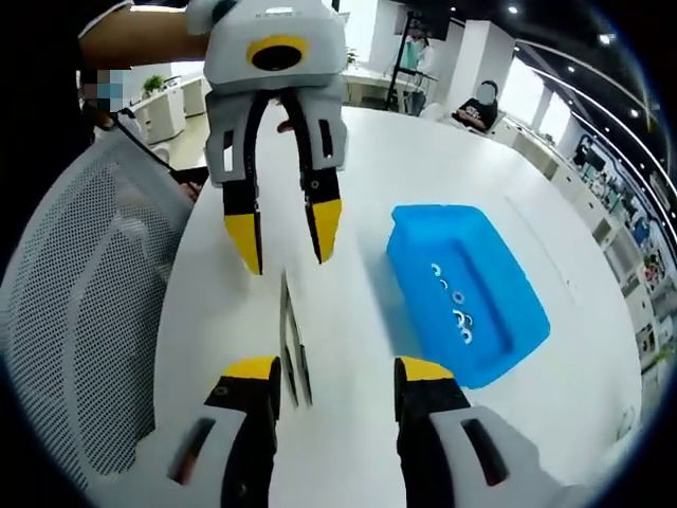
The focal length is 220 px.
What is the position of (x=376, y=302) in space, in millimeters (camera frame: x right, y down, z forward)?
(32, 39, 196)

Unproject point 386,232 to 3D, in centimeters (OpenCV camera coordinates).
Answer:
(5.3, -3.0, 25.2)

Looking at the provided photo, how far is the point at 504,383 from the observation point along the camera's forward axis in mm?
149

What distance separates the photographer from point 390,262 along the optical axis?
22.6 centimetres

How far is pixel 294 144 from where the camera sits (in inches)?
14.78

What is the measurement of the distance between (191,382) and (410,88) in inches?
96.87

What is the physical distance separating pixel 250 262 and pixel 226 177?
2.39 inches

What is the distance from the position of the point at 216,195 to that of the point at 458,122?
218.6cm

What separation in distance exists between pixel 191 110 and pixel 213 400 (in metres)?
4.253

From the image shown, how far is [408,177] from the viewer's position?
0.342 m

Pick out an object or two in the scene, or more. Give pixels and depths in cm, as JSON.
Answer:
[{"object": "tweezers", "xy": [296, 340], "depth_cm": 16.6}, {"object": "container", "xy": [497, 319], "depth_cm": 19.1}]

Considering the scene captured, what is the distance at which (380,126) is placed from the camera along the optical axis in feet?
1.634

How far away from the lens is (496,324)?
188 mm

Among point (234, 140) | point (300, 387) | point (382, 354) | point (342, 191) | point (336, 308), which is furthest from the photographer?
point (342, 191)

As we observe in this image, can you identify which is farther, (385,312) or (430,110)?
(430,110)

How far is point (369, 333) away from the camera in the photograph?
17.7 centimetres

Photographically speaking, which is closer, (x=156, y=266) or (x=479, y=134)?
(x=156, y=266)

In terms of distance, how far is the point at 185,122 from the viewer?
2.490 m
